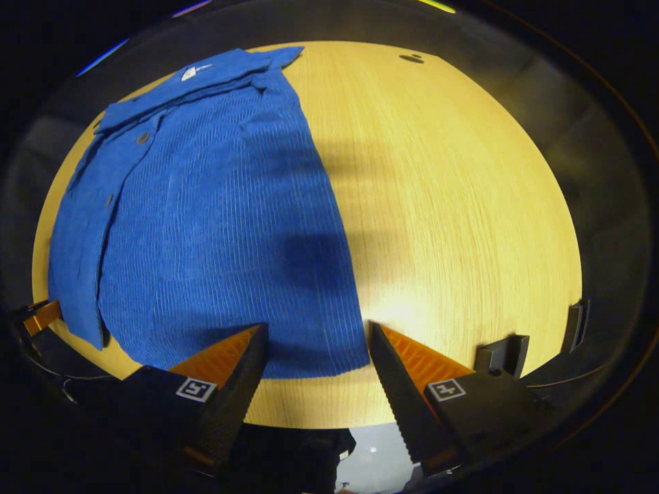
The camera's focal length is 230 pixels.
**Question:** closest to cam between point column 471, row 341 and point column 216, row 172?
**Answer:** point column 471, row 341

**Question:** closest to cam between point column 397, row 273 and point column 453, row 164?
**Answer:** point column 397, row 273

**Question:** closest to cam between point column 266, row 167 and point column 386, row 319?
**Answer:** point column 386, row 319

**Question:** Is point column 241, row 409 at less than 4.5 centimeters from the camera?
**Answer:** no

